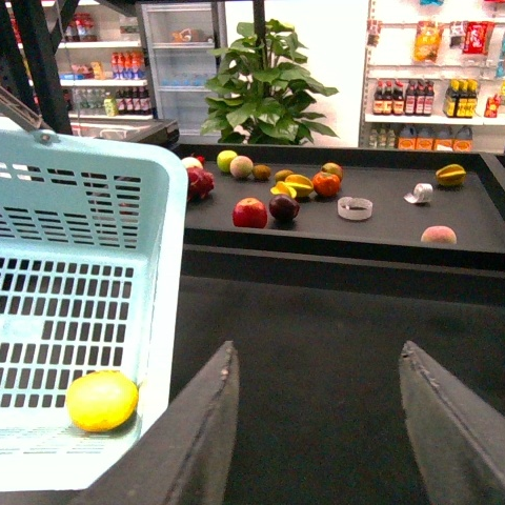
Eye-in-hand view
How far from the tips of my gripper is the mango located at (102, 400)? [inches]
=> 14.0 in.
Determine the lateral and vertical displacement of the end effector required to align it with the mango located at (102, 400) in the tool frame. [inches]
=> 6.7 in to the left / 9.5 in down.
